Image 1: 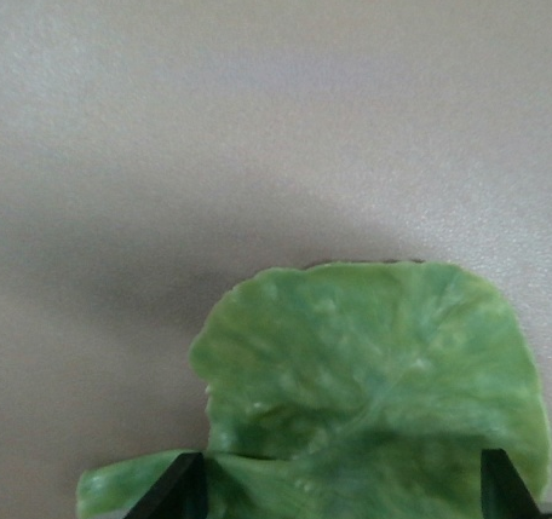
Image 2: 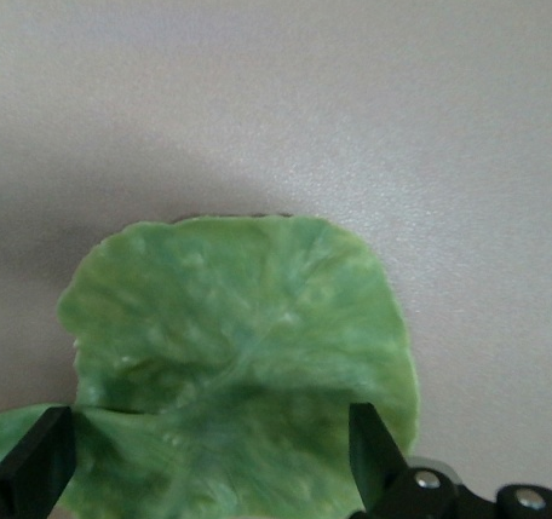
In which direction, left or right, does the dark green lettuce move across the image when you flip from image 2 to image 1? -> Right
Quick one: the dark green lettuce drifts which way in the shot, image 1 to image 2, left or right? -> Left
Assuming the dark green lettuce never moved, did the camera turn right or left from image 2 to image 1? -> Left
